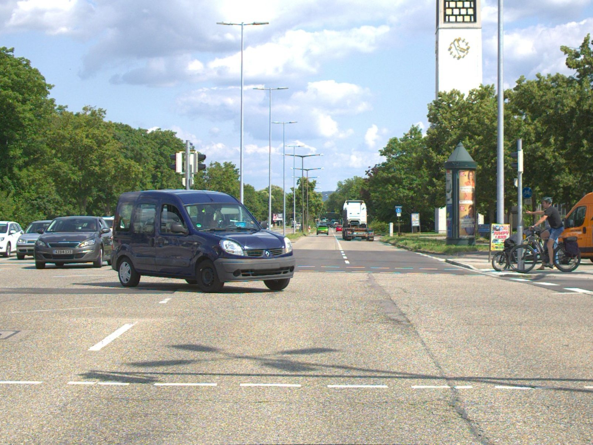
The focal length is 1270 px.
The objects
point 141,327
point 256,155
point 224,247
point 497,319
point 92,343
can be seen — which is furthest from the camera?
point 256,155

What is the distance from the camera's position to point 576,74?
65.3 m

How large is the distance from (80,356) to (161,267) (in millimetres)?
10370

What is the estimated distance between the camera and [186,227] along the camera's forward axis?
72.5 ft

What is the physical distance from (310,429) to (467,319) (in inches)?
315

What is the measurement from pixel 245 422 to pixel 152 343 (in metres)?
4.69

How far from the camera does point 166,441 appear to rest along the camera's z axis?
316 inches

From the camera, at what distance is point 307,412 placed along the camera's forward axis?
9217 millimetres

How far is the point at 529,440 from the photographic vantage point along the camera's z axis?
8195mm

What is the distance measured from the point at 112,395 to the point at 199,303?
8800mm

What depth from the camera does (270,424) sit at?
876cm

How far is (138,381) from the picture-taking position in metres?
10.7

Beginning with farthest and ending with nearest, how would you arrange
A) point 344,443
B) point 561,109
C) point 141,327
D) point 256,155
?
point 256,155 → point 561,109 → point 141,327 → point 344,443

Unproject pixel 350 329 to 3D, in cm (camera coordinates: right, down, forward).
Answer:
(64, 126, 1506)

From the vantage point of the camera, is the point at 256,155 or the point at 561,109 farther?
the point at 256,155

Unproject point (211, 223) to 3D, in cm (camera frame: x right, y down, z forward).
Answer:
(-153, 2, 2303)

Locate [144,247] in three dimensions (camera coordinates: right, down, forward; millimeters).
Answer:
(-2755, 453, 23107)

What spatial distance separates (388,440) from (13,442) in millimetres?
2370

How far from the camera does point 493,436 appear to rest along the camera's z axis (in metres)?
8.37

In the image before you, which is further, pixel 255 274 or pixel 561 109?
pixel 561 109

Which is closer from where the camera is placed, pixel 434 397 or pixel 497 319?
pixel 434 397

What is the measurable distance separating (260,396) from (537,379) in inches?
105

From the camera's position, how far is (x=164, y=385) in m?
10.5
